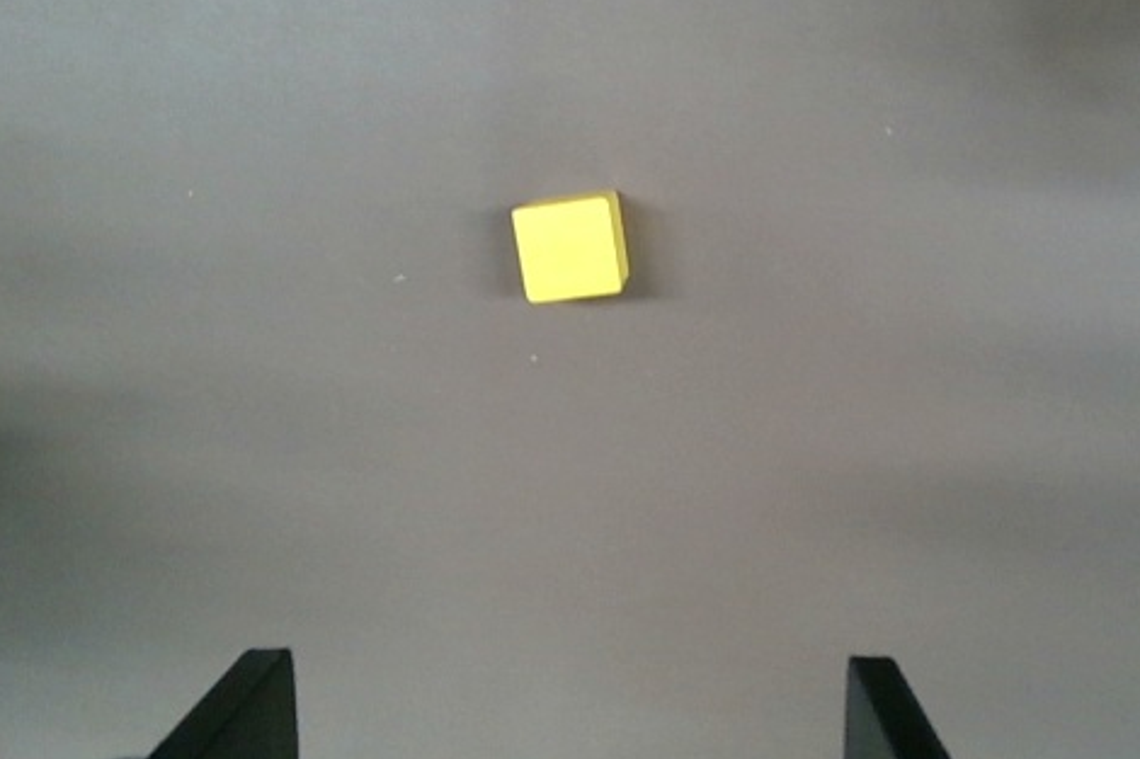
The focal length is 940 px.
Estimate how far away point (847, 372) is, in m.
0.532
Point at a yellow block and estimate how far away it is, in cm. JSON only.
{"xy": [573, 255], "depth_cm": 48.2}
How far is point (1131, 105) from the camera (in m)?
0.487
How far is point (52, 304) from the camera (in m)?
0.562
